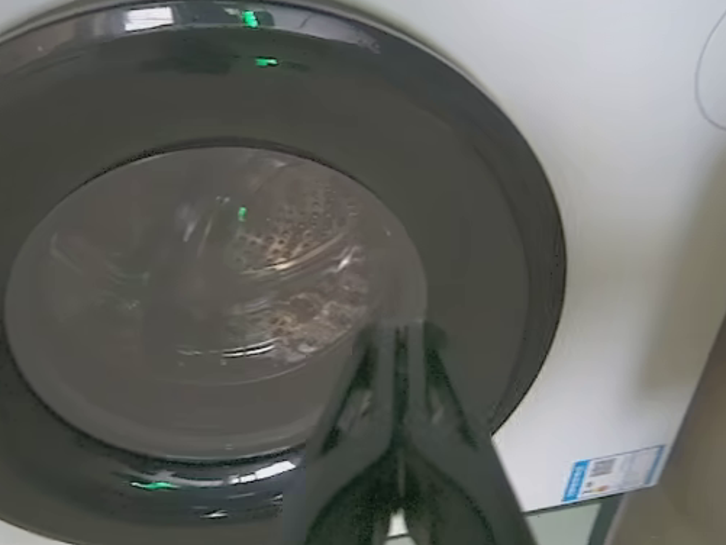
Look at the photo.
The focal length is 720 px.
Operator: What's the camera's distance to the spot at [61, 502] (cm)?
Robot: 54.5
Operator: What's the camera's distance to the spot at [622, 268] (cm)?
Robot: 54.6
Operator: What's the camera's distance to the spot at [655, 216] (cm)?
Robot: 52.2
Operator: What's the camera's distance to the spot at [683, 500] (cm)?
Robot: 75.6
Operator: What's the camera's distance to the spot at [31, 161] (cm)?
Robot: 39.9
